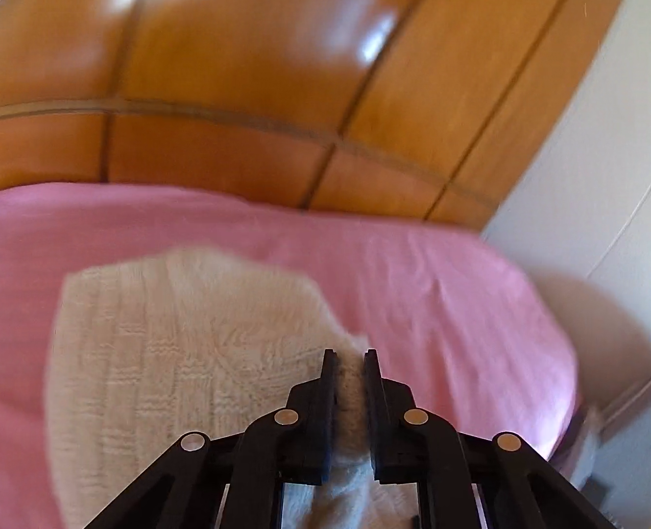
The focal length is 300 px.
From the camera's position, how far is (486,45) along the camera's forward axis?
0.45 meters

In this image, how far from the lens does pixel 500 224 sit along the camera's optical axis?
978 mm

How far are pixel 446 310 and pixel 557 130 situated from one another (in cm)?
83.2

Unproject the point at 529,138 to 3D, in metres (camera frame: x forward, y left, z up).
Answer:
(0.748, -0.642, 0.422)

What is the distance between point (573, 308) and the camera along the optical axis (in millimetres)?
765

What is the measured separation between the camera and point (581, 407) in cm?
61.9

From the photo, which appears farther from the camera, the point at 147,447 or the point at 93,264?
the point at 93,264

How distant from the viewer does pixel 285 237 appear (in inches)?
18.09

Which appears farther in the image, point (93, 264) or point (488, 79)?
point (488, 79)

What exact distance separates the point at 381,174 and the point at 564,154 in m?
0.71

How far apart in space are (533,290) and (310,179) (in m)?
0.77

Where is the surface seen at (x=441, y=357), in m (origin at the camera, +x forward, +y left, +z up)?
(0.389, -0.162, -0.130)

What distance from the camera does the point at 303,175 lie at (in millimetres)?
552

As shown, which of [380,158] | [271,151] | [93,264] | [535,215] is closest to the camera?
[93,264]

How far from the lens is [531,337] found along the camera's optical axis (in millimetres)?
579

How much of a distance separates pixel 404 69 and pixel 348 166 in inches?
8.91

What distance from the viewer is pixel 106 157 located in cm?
34.1

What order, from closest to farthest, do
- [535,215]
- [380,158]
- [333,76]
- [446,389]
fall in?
[446,389] < [333,76] < [380,158] < [535,215]

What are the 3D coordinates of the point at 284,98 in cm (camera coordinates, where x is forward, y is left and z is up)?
(42.2, 6.9, 26.2)

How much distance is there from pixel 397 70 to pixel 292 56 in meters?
0.20

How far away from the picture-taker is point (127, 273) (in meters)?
0.24

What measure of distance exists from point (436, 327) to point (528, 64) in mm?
703
